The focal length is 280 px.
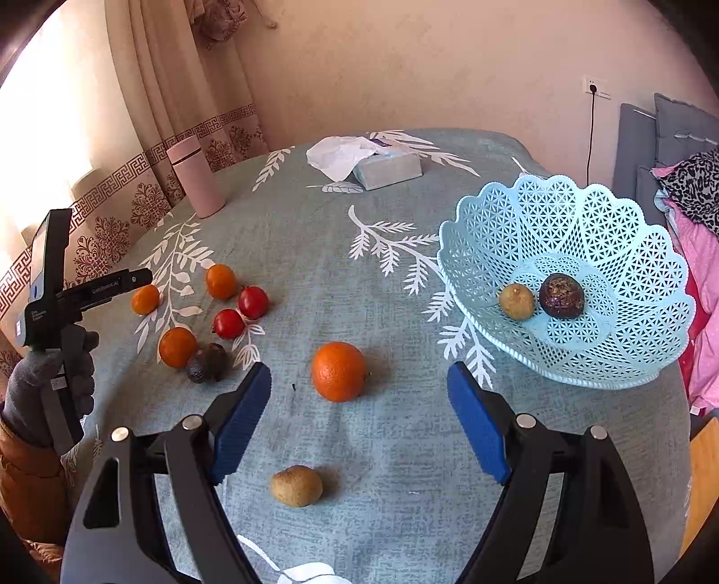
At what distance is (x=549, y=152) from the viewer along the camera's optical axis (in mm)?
903

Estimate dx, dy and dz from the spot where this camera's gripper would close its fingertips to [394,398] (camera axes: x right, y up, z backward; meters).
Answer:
(0.024, -0.031, -0.041)

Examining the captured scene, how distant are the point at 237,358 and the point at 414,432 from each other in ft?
0.512

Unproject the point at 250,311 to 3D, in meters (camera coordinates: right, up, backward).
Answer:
(-0.095, -0.015, -0.238)

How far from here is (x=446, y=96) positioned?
0.851 meters

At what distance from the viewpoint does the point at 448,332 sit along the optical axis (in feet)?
0.643

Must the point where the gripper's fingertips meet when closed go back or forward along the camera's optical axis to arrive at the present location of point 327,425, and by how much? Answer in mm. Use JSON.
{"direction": "forward", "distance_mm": 35}

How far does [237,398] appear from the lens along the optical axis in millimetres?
84

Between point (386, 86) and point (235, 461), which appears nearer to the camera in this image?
point (235, 461)

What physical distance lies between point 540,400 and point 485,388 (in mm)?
40

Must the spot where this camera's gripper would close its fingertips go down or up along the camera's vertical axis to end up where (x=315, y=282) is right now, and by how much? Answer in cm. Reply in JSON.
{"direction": "up", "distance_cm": 4.9}

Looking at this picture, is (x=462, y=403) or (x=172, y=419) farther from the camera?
(x=172, y=419)

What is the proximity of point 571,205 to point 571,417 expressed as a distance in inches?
7.83

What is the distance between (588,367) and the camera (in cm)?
12.9

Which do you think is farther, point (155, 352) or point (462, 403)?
point (155, 352)

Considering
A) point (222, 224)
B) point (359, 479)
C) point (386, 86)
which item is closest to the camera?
point (359, 479)

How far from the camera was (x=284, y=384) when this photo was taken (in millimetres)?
192

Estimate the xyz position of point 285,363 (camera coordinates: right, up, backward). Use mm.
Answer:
(-55, -53, -206)

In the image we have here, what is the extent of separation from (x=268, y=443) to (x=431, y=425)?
10.6 cm

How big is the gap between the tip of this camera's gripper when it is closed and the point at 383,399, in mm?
55

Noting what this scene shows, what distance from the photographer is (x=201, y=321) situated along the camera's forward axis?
0.262 meters

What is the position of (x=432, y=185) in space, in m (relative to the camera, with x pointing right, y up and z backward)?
(0.106, 0.152, -0.354)

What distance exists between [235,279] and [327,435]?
0.195 metres

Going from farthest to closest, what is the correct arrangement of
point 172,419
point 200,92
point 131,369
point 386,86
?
point 386,86
point 200,92
point 131,369
point 172,419

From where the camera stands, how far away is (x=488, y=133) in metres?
0.447

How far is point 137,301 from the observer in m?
0.276

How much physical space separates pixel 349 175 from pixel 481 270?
305mm
